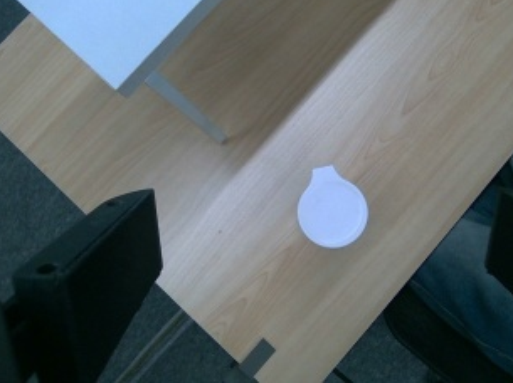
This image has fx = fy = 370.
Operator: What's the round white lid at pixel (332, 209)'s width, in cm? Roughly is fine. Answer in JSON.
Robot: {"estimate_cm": 6}
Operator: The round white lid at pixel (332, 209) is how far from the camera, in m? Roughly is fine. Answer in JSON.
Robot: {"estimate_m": 0.33}
